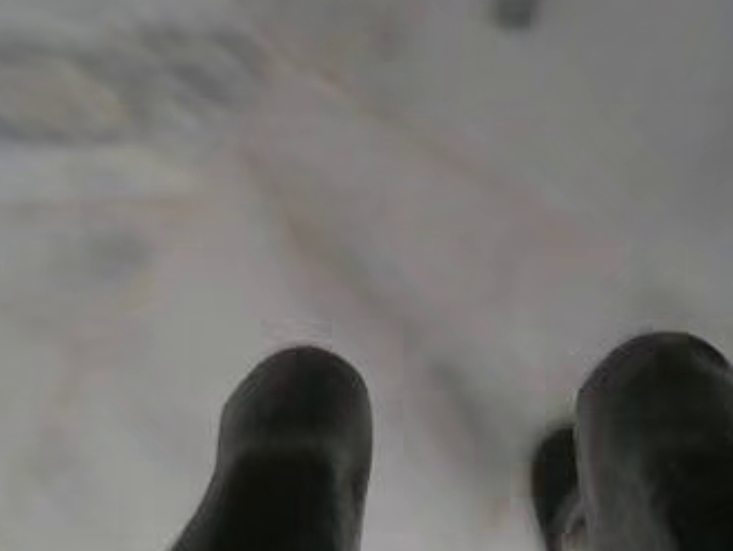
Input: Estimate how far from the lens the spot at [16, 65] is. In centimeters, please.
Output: 61.1
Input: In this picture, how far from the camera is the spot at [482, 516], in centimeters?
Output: 56.6
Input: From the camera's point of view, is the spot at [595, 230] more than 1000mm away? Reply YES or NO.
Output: NO
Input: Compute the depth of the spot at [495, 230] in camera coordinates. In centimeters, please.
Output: 57.7
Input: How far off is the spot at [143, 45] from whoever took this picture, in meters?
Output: 0.604
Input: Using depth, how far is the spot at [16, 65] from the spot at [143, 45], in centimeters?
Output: 8.5
